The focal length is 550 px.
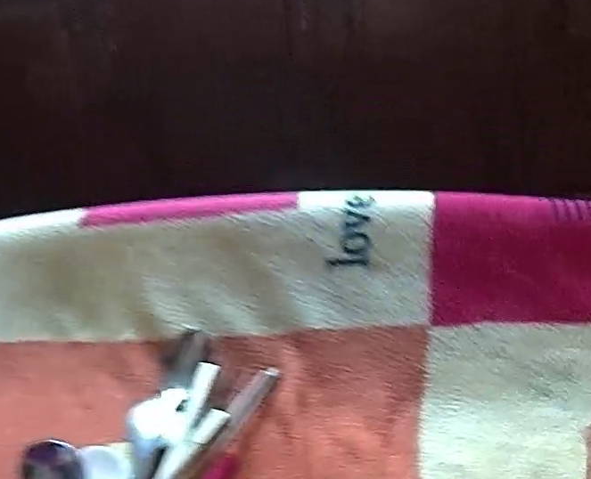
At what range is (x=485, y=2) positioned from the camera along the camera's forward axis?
2.695 feet

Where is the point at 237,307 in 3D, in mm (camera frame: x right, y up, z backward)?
(-36, -41, -336)

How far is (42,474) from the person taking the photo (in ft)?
0.777

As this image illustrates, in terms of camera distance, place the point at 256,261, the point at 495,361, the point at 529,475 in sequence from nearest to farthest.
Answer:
the point at 529,475
the point at 495,361
the point at 256,261

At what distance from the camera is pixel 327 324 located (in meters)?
0.321

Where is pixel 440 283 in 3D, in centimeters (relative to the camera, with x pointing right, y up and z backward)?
(8.7, -2.5, -32.2)

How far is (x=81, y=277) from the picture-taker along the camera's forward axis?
364 millimetres

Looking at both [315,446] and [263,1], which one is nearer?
[315,446]

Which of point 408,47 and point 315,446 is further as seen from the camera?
point 408,47

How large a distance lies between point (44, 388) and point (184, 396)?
0.107 meters

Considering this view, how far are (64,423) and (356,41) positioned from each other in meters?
0.798

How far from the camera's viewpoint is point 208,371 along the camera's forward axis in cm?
29.8

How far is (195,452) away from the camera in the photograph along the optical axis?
0.248 m

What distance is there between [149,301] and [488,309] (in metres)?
0.211

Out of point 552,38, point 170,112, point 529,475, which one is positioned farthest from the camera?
point 170,112

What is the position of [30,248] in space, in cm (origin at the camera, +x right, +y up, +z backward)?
(-19.7, 0.2, -38.0)

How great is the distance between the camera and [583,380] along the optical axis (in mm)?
279

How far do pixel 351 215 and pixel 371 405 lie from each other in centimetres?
12.2

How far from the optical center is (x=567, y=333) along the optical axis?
29.7 cm

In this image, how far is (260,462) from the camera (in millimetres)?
265

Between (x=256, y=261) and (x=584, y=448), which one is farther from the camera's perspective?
(x=256, y=261)

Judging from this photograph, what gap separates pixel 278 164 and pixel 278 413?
83.6cm

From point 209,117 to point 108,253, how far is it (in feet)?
2.380
